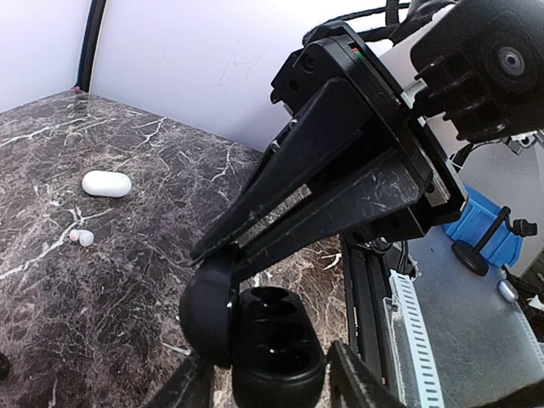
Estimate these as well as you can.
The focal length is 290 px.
(1) Find the distance between the surface at <461, 163> and the camera.
Solution: 61.9 cm
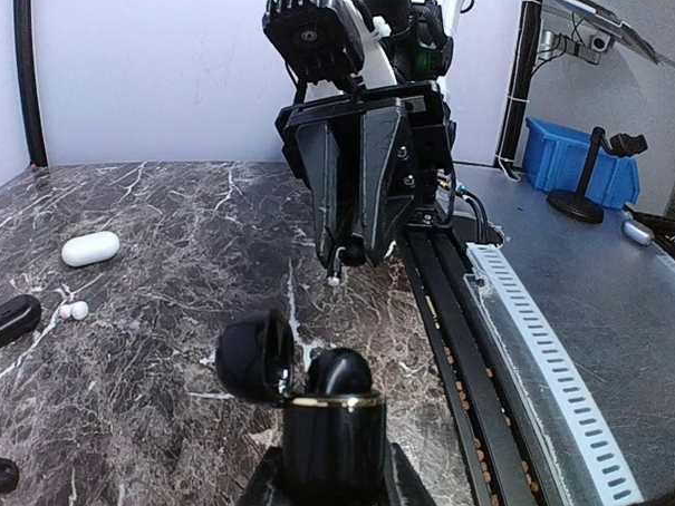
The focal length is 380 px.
(2) Find the distance between the surface at <160, 185> and the camera.
Solution: 53.4 cm
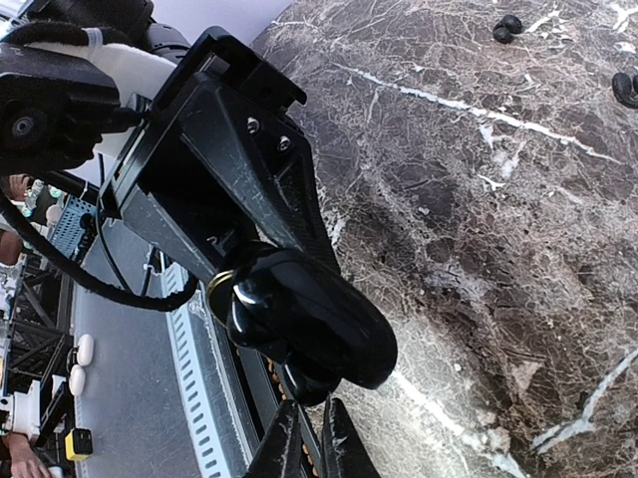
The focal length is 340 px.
(3) Find the distance between the surface at <52, 48> and the camera.
Solution: 7.3 cm
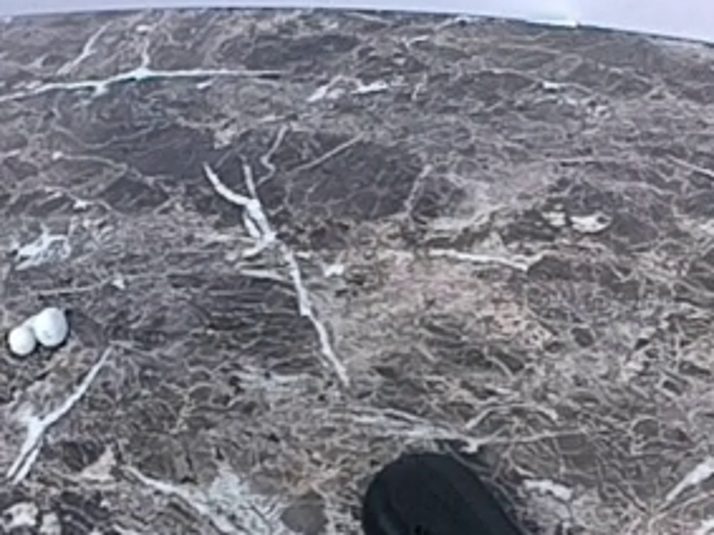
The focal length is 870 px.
(4) Find the distance between the surface at <175, 34> and the camera.
Solution: 56.1 cm
